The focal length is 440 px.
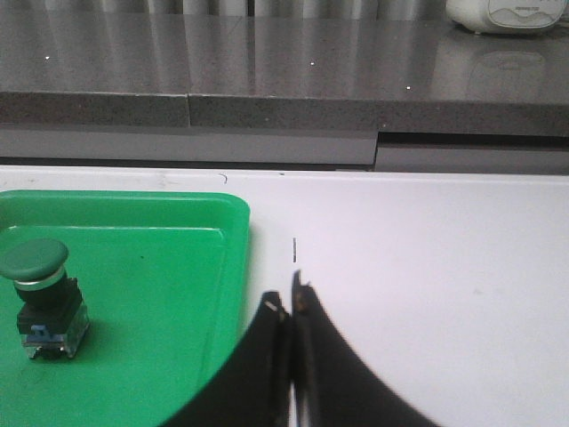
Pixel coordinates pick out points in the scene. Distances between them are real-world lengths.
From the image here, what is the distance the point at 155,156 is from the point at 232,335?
1.092ft

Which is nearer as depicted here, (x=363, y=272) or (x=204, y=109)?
(x=363, y=272)

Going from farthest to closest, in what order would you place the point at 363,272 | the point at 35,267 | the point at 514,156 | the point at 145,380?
the point at 514,156, the point at 363,272, the point at 145,380, the point at 35,267

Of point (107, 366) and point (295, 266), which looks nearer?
point (107, 366)

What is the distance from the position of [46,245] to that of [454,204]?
15.74 inches

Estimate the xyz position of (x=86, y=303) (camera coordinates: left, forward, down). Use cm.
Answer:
(14.9, 33.6, 7.7)

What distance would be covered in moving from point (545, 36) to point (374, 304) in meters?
0.824

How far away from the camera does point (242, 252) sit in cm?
36.1

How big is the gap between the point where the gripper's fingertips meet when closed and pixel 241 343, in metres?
0.033

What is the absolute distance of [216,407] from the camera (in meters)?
0.066

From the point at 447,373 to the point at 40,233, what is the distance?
0.371m

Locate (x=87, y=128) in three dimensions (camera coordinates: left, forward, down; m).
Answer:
(0.233, 0.528, -0.089)

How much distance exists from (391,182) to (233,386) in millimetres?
482

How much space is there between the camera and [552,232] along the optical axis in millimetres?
440

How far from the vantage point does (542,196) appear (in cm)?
50.5

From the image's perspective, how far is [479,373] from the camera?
0.292 meters

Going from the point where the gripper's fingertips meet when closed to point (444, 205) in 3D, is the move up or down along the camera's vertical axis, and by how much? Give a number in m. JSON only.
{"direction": "up", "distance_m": 0.029}

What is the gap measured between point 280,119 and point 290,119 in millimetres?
11

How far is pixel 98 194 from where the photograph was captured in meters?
0.425

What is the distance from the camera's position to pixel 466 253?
406 millimetres

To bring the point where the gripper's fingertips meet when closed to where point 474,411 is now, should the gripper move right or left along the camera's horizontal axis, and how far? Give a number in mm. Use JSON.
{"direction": "right", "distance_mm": 114}

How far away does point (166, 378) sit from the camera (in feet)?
0.922

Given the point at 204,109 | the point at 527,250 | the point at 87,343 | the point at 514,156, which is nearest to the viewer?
the point at 87,343

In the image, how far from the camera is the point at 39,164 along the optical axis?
1.829ft

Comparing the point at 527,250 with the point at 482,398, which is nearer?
the point at 482,398

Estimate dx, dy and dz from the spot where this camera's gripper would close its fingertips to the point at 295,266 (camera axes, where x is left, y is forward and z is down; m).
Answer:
(-0.009, 0.270, 0.024)

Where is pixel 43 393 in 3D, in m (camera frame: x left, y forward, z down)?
(0.146, 0.270, 0.116)
